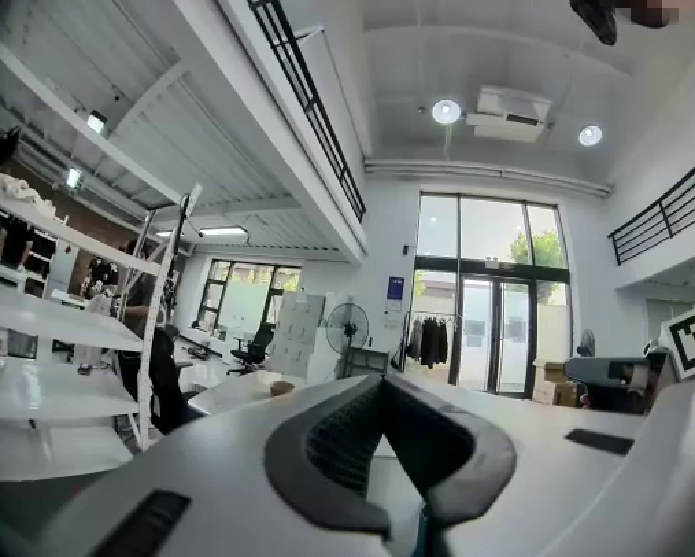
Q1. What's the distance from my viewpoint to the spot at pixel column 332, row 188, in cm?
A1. I'd estimate 249.8cm.

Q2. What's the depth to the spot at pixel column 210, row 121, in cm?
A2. Looks like 162.1cm.

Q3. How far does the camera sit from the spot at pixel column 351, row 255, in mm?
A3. The spot at pixel column 351, row 255 sits about 3884mm away.

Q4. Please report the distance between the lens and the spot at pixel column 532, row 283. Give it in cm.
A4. It's about 337.8cm away.

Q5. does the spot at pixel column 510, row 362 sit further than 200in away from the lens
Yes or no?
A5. No

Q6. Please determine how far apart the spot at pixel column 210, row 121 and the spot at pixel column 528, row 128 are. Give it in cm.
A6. Roughly 528.5cm in a straight line.

